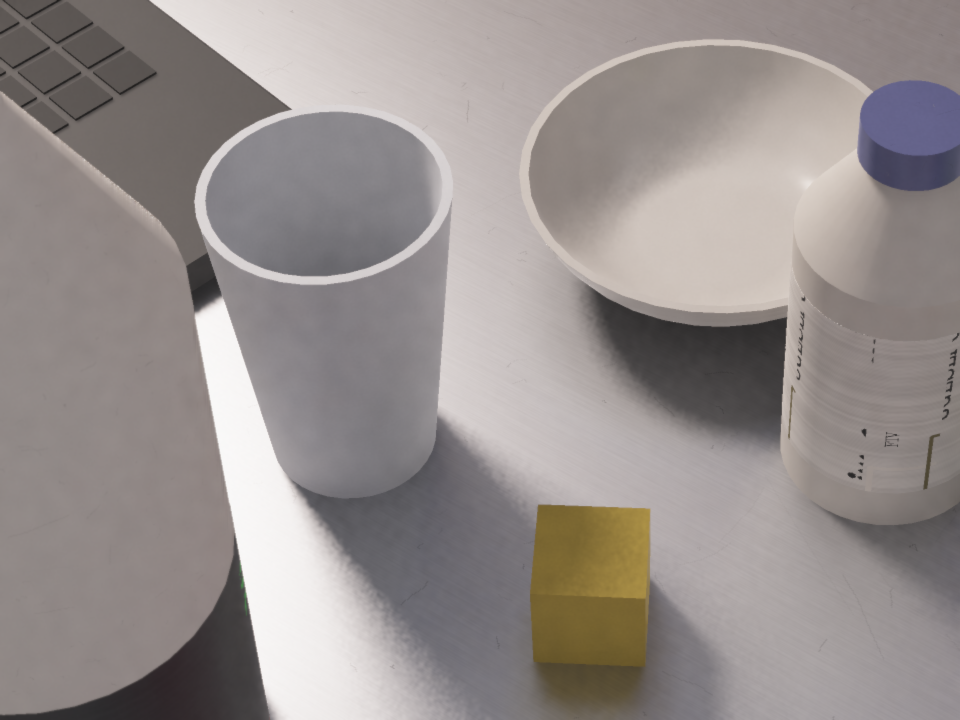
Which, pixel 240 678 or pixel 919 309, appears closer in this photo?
pixel 240 678

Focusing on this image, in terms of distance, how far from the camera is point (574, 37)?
0.93 meters

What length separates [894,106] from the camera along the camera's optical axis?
2.288 ft

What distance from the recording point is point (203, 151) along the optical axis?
2.889 feet

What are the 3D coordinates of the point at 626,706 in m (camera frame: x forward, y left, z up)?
(0.734, -0.042, -0.098)

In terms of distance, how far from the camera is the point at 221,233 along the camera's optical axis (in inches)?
29.38

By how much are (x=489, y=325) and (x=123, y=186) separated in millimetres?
136

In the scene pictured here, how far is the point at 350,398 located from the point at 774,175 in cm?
19.8

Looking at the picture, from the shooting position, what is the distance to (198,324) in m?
0.84

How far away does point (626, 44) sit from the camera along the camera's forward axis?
926mm

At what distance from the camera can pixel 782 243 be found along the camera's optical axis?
849mm

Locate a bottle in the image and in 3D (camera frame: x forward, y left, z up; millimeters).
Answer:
[879,317], at (709, -109, 12)

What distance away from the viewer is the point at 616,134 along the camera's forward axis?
87.3cm

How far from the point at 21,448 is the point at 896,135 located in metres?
0.29

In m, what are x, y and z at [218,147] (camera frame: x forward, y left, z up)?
(0.882, 0.089, 0.072)

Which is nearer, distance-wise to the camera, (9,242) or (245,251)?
(9,242)

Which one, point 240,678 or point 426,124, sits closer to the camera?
point 240,678

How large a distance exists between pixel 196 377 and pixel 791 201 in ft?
1.22

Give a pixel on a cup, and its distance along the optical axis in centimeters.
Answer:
(342, 332), 72.3 centimeters
